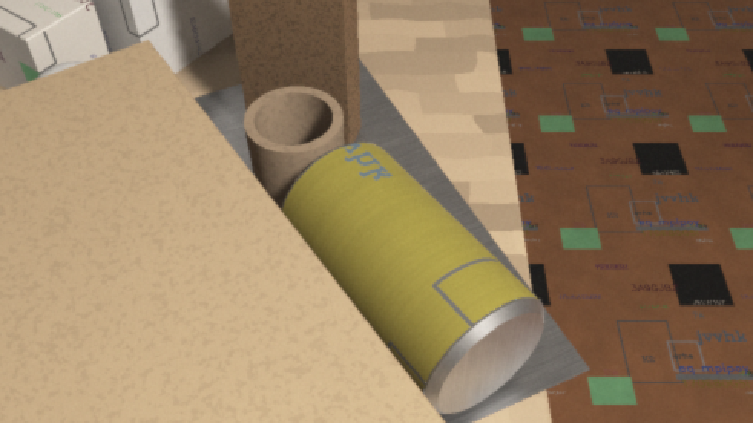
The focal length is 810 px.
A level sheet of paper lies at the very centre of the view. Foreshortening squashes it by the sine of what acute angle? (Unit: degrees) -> 48 degrees
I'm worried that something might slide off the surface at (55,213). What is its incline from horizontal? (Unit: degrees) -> 0 degrees
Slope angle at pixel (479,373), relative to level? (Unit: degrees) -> 90 degrees
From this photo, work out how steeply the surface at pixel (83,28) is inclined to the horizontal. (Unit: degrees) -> 90 degrees
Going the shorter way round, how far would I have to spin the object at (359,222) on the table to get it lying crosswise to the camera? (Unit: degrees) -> 55 degrees
